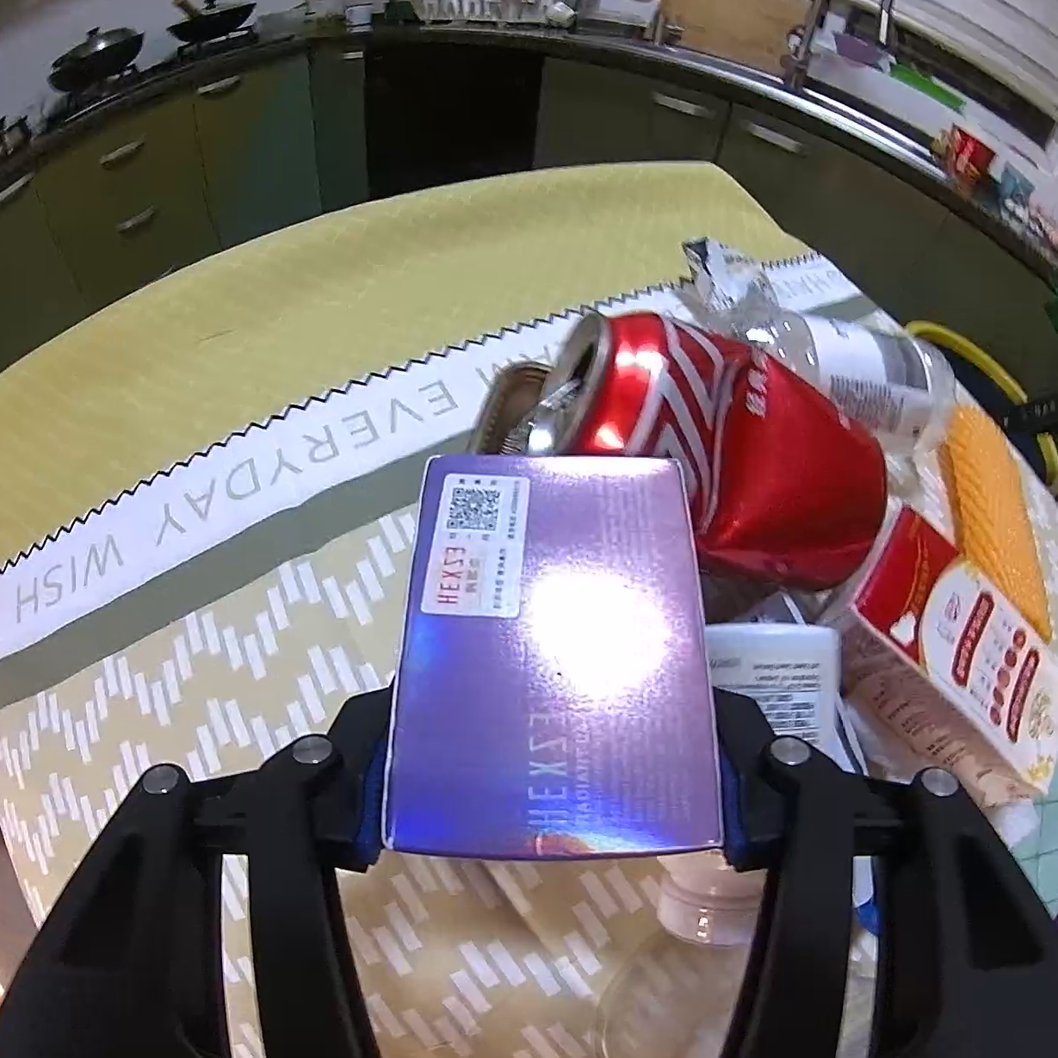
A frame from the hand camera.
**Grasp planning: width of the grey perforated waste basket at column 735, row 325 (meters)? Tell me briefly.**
There isn't a grey perforated waste basket in this view.

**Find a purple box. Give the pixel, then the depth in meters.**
column 550, row 645, 0.085m

